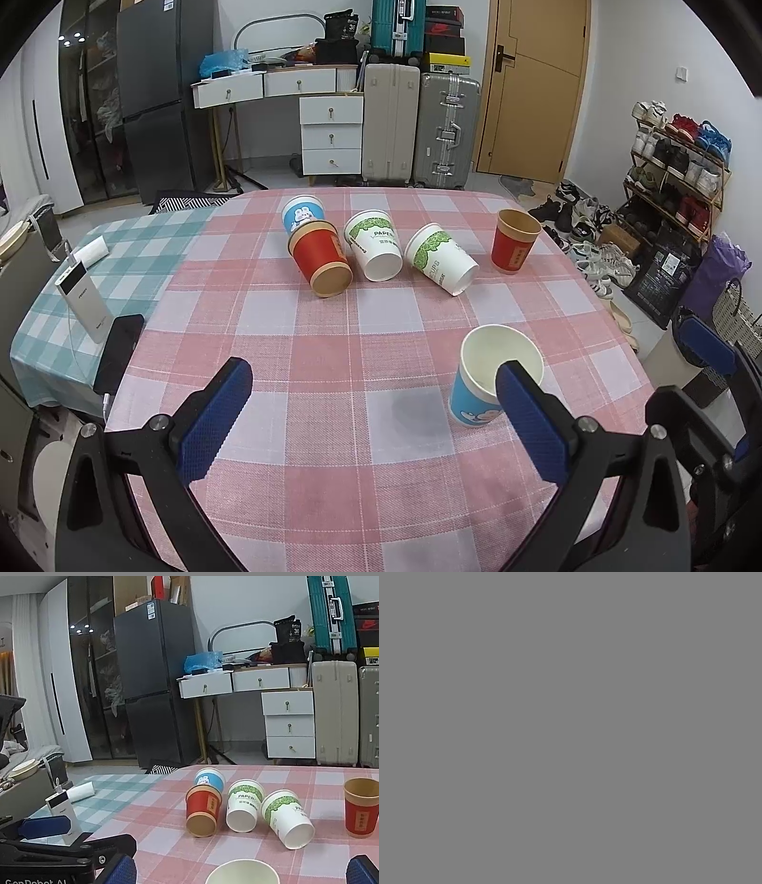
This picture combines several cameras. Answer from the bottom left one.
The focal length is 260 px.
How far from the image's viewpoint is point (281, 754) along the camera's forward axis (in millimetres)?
1752

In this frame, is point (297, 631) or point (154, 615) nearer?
point (297, 631)

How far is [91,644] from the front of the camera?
252.7 cm

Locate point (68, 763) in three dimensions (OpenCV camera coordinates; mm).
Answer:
(-1674, 371, 3228)

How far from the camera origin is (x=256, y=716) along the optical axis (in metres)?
2.25

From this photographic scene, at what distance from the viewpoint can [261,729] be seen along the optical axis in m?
2.25

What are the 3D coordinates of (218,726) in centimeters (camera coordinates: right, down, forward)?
(27.3, -3.6, 241.2)

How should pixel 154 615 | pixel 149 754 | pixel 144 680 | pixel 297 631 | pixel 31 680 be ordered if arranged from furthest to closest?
pixel 31 680, pixel 149 754, pixel 144 680, pixel 154 615, pixel 297 631

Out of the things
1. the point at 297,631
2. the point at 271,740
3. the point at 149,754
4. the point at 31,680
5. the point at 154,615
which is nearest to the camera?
the point at 297,631

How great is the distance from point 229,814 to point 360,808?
0.22m

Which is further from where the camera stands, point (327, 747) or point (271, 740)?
point (271, 740)

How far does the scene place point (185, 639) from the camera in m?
2.24

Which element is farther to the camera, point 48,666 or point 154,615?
point 48,666

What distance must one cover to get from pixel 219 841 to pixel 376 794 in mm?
284

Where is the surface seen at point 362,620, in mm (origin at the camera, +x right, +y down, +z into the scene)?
(1121, -852, 1385)

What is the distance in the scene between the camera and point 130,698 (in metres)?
2.26

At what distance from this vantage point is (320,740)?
5.155 feet

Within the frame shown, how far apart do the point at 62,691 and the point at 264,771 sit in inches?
113.16

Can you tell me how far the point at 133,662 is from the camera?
84.82 inches

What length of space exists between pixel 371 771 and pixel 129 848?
0.64 m

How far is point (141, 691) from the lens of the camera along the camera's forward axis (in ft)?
7.17

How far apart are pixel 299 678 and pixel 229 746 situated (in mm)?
1039

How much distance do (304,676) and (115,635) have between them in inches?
64.57
